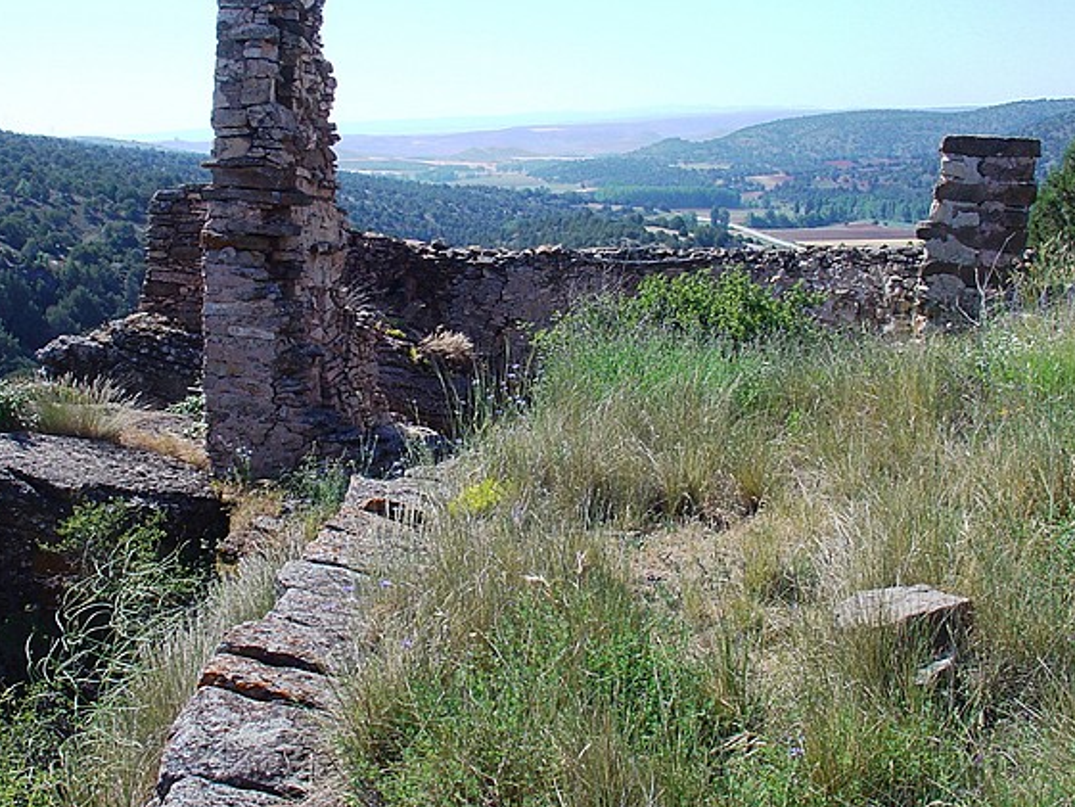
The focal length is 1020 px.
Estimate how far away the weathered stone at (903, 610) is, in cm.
278.1
